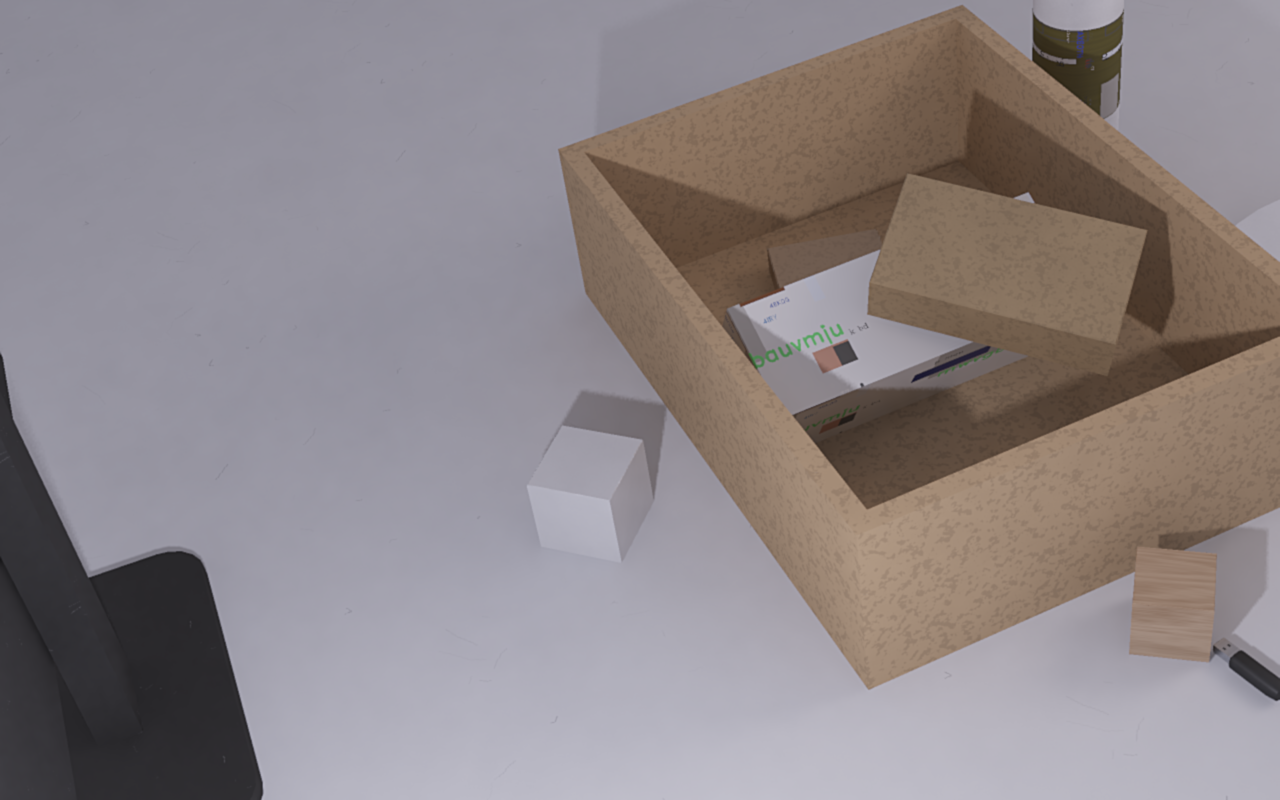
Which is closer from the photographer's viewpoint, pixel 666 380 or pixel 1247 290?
pixel 1247 290

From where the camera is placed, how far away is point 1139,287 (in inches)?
46.37

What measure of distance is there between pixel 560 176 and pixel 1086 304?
479mm

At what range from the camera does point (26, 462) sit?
0.955 m

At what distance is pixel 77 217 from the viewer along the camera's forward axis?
1.453 m

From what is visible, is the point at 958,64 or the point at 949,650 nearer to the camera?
the point at 949,650

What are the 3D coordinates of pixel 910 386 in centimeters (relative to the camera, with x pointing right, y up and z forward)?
(16.2, 0.8, 113.7)

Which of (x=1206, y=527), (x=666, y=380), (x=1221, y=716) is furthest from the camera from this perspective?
(x=666, y=380)

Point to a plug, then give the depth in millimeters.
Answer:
(1248,668), 982 millimeters

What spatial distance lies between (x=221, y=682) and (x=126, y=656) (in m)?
0.066

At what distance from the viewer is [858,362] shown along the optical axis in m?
1.099

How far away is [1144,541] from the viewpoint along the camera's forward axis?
1040mm

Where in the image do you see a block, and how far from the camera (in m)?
[591,493], 1.080 m

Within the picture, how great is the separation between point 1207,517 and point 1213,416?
0.255 feet

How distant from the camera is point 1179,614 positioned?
980mm

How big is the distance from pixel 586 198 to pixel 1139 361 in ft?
1.180

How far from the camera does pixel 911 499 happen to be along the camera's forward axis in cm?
95.0

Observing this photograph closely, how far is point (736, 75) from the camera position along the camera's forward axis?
4.859 ft

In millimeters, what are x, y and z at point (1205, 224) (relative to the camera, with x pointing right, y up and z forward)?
(323, 100, 1081)
